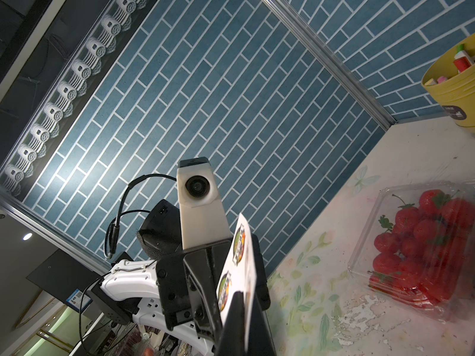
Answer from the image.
<question>Current distance from fingertips to the strawberry box at (416, 255)? Roughly is fine.</question>
<answer>0.37 meters</answer>
